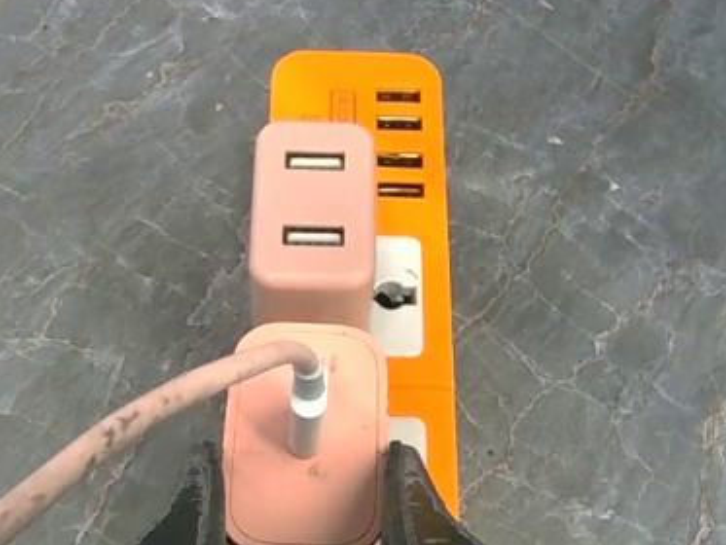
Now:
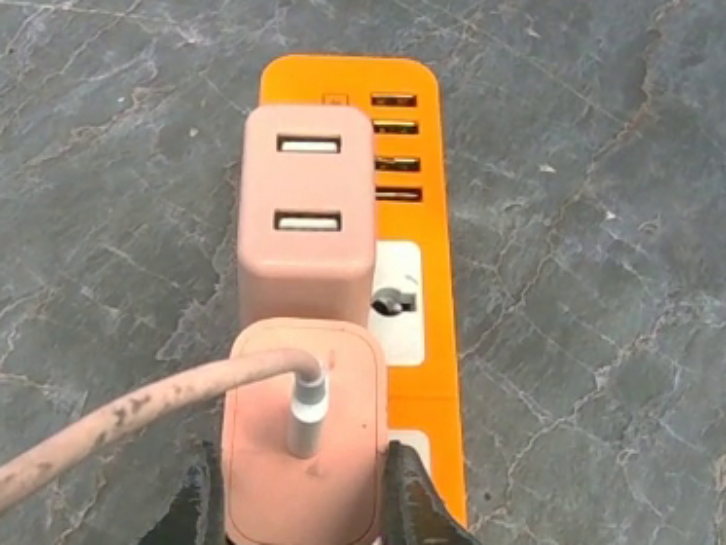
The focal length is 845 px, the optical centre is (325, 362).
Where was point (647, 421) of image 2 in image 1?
[641, 383]
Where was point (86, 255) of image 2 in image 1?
[120, 227]
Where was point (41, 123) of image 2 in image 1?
[75, 99]
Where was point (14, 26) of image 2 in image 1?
[47, 2]
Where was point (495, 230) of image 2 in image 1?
[504, 201]
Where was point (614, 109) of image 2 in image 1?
[621, 81]
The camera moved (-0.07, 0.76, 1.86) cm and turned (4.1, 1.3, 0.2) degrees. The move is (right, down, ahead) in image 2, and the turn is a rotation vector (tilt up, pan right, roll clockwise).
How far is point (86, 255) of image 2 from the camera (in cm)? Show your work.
Match in image 1: (120, 227)
Lens distortion: small
Without the rotation = (120, 227) rotated by (-4.1, -1.3, -0.2) degrees = (101, 289)
Parallax in y = 289 − 255 = 34 px
Pixels from centre = 289 − 362 = -73 px
Depth = (focal length × move down − pixels from centre × move ahead) ÷ parallax = (845 × 0.76 − (-73) × 1.86) ÷ 34 = (642.2 − (-135.78)) ÷ 34 = 777.98 ÷ 34 = 22.9 cm
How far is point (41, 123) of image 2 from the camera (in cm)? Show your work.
Match in image 1: (75, 99)
Lens distortion: small
Without the rotation = (75, 99) rotated by (-4.1, -1.3, -0.2) degrees = (58, 163)
Parallax in y = 163 − 123 = 40 px
Pixels from centre = 163 − 362 = -199 px
Depth = (focal length × move down − pixels from centre × move ahead) ÷ parallax = (845 × 0.76 − (-199) × 1.86) ÷ 40 = (642.2 − (-370.14)) ÷ 40 = 1012.34 ÷ 40 = 25.3 cm
